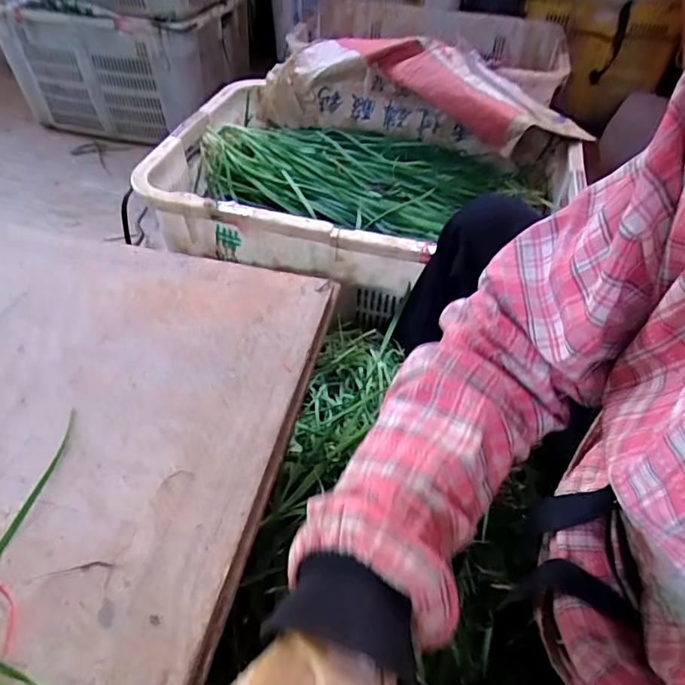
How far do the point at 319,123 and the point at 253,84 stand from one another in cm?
14.9

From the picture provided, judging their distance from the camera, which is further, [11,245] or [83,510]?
[11,245]

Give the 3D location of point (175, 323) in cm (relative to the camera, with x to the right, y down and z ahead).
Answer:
(-17.3, -2.0, 55.1)

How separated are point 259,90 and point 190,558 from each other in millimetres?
927

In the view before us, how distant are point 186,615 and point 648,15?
1.673 m

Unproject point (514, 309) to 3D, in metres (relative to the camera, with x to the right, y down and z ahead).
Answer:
(0.104, -0.020, 0.323)

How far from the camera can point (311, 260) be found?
2.554ft

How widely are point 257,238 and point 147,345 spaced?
0.286 meters

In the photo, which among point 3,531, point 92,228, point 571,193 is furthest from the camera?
point 92,228

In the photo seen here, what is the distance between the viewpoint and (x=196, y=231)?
793mm

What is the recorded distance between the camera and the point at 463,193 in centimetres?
94.4

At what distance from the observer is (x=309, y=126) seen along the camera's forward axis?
105.9 centimetres

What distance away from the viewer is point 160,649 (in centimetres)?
34.5

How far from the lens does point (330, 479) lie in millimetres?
610

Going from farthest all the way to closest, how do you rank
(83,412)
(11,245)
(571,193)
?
(571,193) > (11,245) > (83,412)

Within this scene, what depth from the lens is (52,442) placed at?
44.9cm

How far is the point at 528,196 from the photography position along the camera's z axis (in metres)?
0.940

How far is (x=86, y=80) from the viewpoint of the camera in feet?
4.566

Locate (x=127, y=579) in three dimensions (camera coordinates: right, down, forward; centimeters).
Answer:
(-15.1, 16.7, 37.4)

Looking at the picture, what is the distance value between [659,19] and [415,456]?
63.01 inches

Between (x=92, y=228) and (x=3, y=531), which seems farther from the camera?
(x=92, y=228)

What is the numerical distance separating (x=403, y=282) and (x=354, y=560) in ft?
1.830

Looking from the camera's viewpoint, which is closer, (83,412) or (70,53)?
(83,412)
